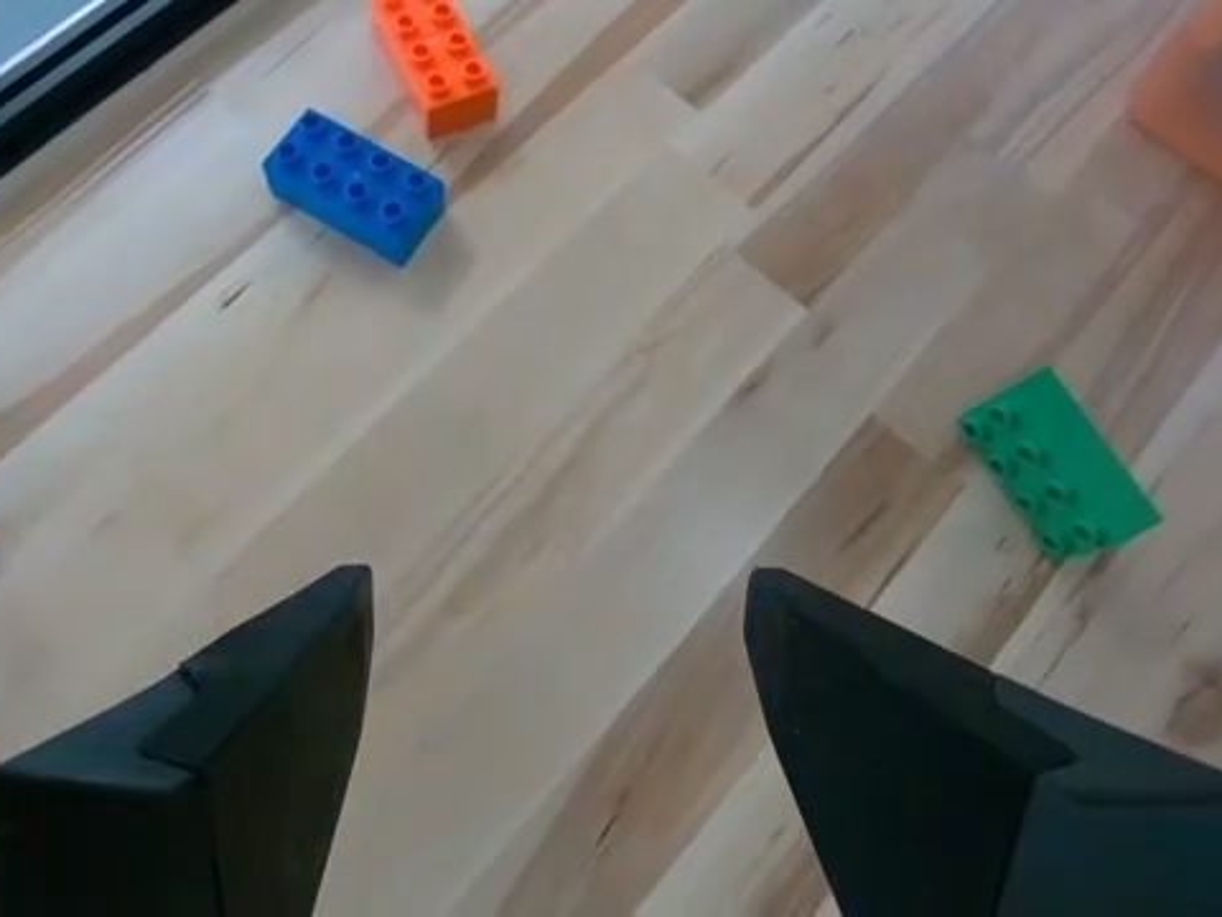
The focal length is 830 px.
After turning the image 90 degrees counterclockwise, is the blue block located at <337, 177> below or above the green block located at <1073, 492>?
below
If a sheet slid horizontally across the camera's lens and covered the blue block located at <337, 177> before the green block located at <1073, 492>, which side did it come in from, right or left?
left
